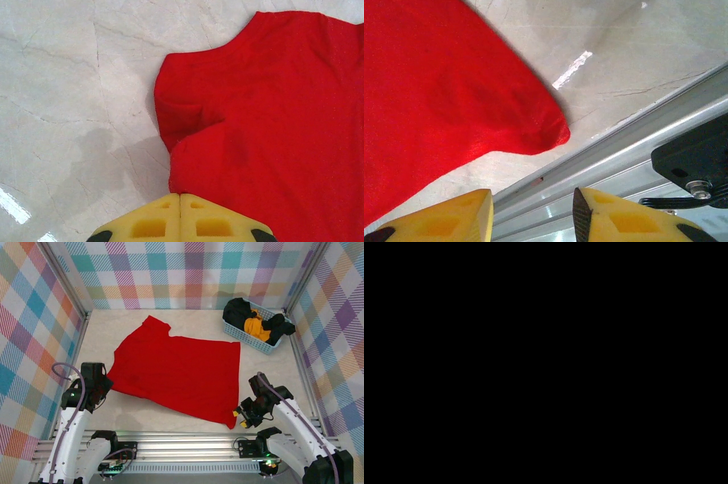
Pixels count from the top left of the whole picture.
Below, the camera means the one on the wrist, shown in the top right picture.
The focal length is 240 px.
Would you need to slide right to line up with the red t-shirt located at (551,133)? yes
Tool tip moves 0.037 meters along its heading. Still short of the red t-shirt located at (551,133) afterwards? yes
